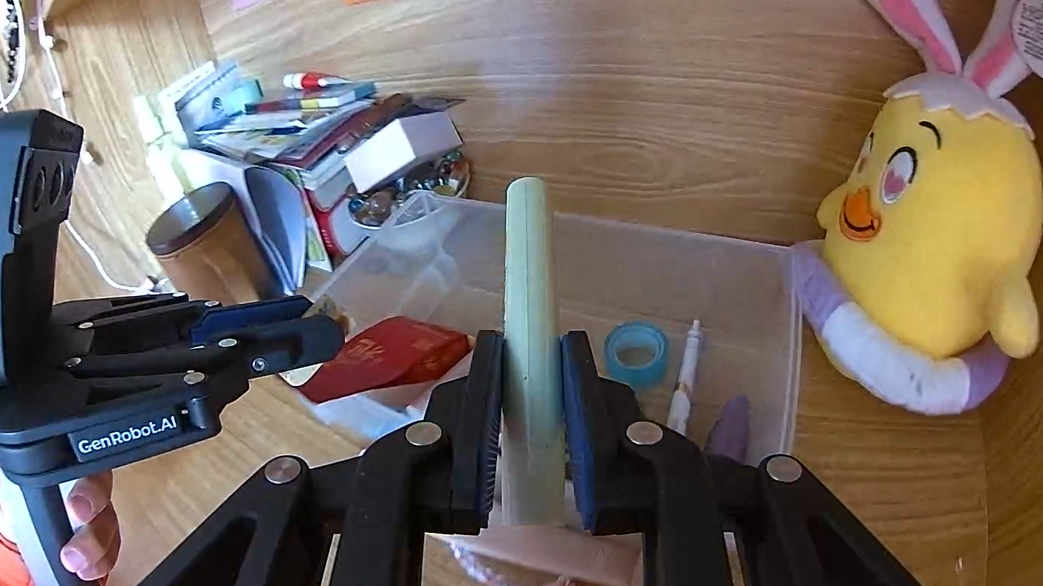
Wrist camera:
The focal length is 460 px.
**Question:** Tell me the distance between the camera and the pale green tube at x=532, y=402. (Unit: cm) Number only.
**Answer:** 10.6

**Question:** How far is the blue tape roll at x=631, y=336 from where the picture was taken, in cm? Number only.
**Answer:** 26.3

**Question:** How much is the width of the pale green tube at x=532, y=402, in cm? Number only.
**Answer:** 1.4

**Question:** Tell me the distance between the pale green tube at x=532, y=402 and the blue tape roll at x=631, y=336. (Unit: cm) Number only.
**Answer:** 17.0

